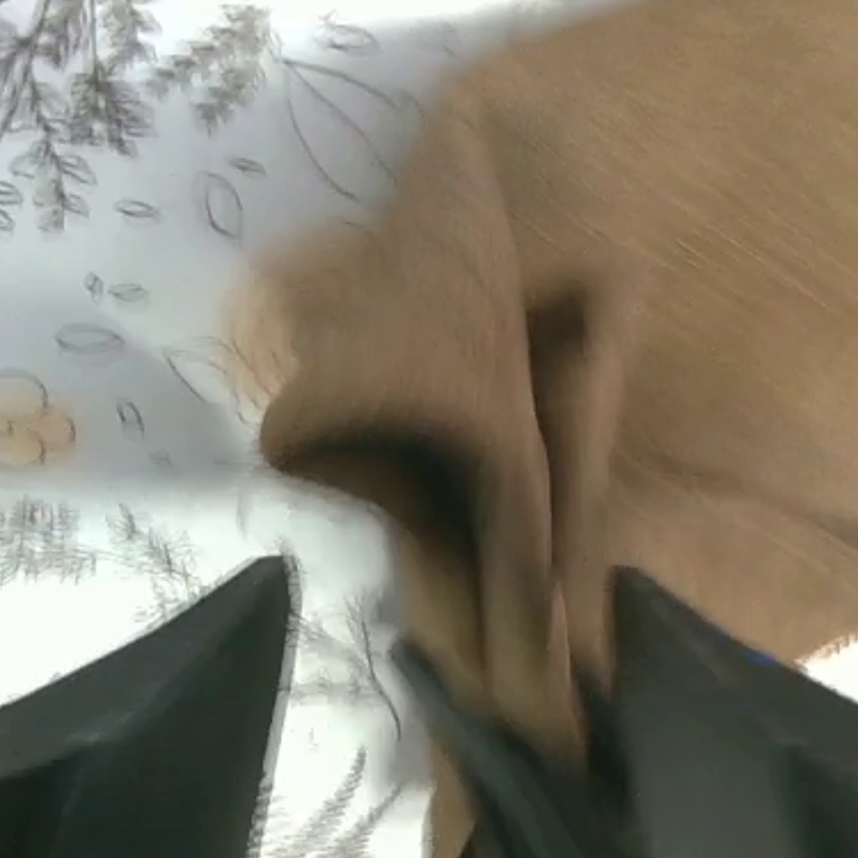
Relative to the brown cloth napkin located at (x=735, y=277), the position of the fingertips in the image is lower.
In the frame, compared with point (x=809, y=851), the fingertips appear higher.
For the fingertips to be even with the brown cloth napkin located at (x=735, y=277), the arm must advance 6.6 cm.
